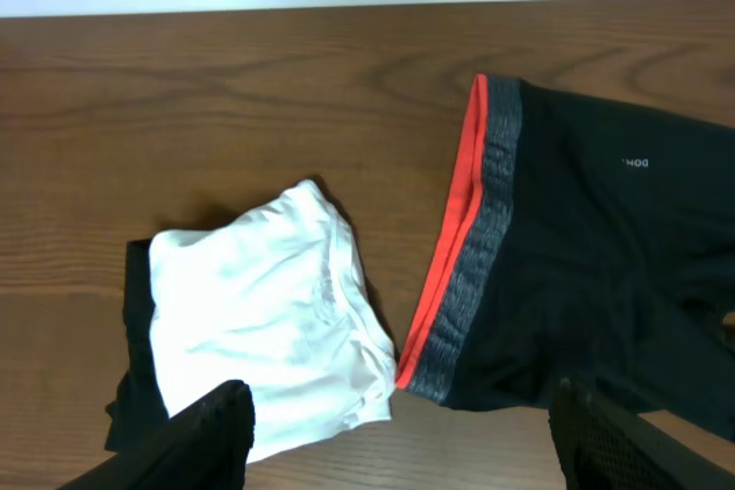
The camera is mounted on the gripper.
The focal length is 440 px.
(1) how much further forward from the fingertips to the white cloth garment at [266, 321]
1) 25.0 centimeters 2) 10.9 centimeters 3) 16.5 centimeters 4) 7.3 centimeters
Solution: 1) 25.0 centimeters
(2) sideways offset the white cloth garment at [266, 321] vs gripper
1) left 12.1 centimeters 2) right 12.1 centimeters
Solution: 1) left 12.1 centimeters
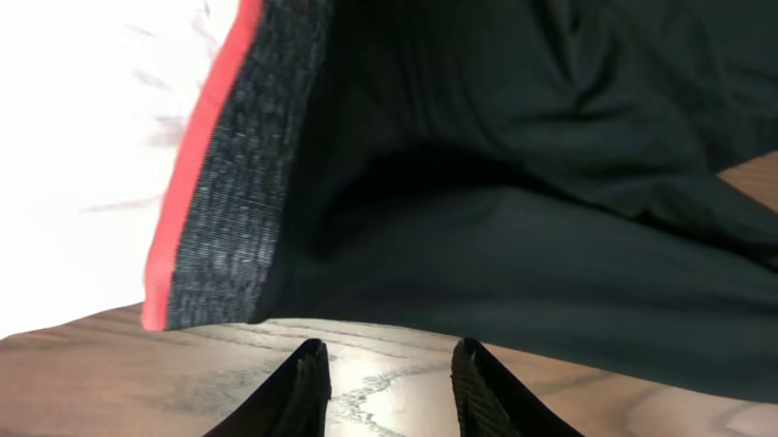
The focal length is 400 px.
(3) how much further forward from the fingertips to the black fabric garment at [514, 216]
1) 9.1 centimeters 2) 16.2 centimeters 3) 28.9 centimeters
Solution: 2) 16.2 centimeters
(4) sideways offset the black fabric garment at [514, 216] vs gripper
1) left 8.1 centimeters 2) right 8.1 centimeters
Solution: 2) right 8.1 centimeters
